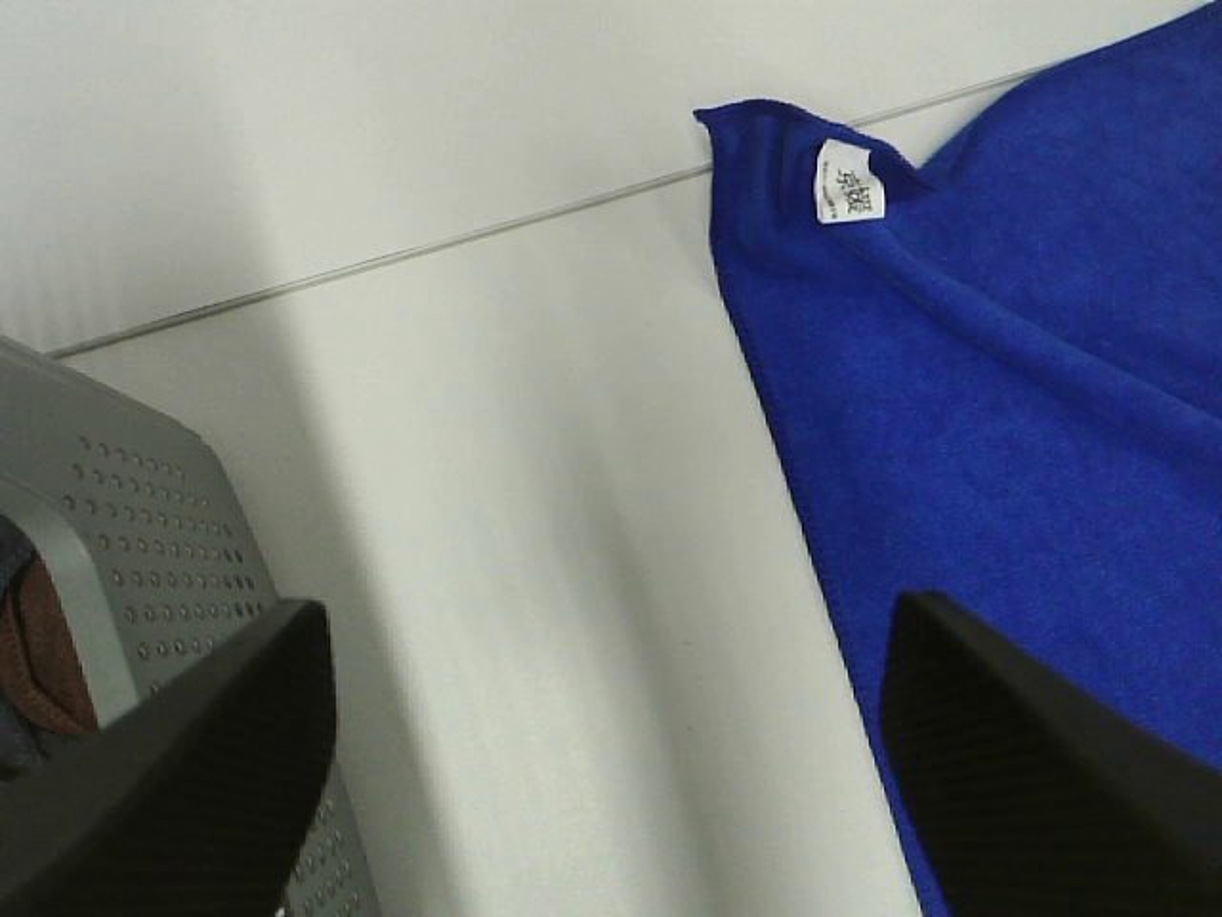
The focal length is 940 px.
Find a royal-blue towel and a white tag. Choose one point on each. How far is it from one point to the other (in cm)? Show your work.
Royal-blue towel: pixel (986, 363), depth ≈ 39.1 cm
White tag: pixel (850, 195), depth ≈ 40.2 cm
Offset across the image ≈ 9.0 cm
Depth offset = 40.2 − 39.1 = 1.1 cm
Distance = √(offset across the image² + depth offset²) = √(9.0² + 1.1²) = 9.1 cm
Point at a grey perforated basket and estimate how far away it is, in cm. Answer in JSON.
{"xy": [125, 501], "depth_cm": 26.4}
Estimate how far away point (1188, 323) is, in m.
0.393
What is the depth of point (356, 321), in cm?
39.9
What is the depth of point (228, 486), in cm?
37.6
